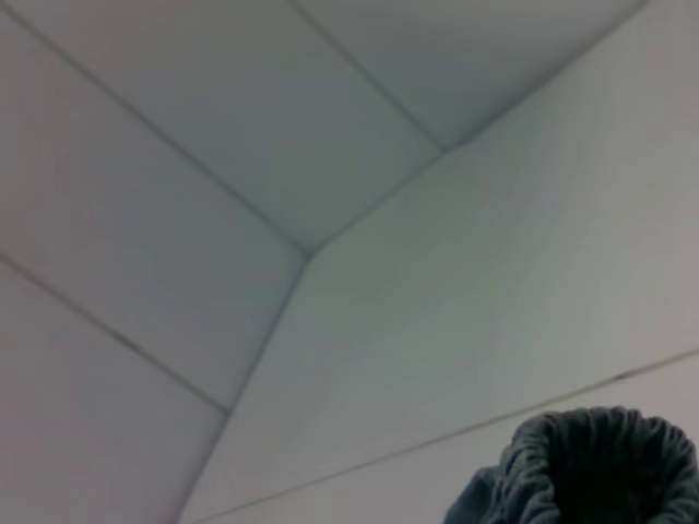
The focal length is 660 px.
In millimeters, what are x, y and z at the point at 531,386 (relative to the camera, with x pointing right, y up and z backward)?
(134, -94, -507)

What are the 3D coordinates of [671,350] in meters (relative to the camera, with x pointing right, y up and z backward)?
(0.199, -0.055, -0.422)

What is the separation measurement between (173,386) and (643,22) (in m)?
0.80

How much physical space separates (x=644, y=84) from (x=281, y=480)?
57.5 cm

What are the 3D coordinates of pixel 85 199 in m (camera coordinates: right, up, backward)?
(-0.412, 0.099, -1.017)

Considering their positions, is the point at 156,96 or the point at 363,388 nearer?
the point at 363,388

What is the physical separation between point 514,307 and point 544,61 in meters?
0.45

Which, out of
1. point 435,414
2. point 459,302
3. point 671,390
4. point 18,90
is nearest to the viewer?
point 671,390

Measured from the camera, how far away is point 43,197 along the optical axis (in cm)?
97.5

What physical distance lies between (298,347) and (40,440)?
363 millimetres

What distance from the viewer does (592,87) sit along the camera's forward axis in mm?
781

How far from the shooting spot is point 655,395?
408 millimetres

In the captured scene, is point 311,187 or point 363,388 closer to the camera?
point 363,388

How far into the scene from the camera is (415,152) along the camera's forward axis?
1.05 m

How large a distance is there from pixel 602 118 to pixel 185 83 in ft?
2.18

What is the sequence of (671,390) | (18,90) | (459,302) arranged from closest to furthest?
(671,390) → (459,302) → (18,90)

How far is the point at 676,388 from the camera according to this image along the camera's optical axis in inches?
15.73

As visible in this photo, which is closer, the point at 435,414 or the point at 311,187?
the point at 435,414

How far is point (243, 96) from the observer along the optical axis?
41.88 inches

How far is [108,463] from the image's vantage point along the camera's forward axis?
2.923ft

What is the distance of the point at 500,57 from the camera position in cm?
91.0

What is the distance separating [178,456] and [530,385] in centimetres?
61.8

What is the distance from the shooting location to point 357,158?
1.09 metres
